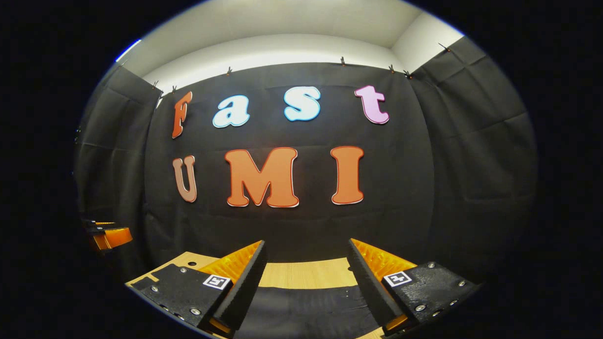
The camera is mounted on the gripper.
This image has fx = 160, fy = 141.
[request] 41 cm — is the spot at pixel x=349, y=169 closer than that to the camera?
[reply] no
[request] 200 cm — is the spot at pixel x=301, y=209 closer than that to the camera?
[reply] yes
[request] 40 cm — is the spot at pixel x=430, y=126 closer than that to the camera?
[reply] no
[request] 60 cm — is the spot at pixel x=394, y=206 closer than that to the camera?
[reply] no
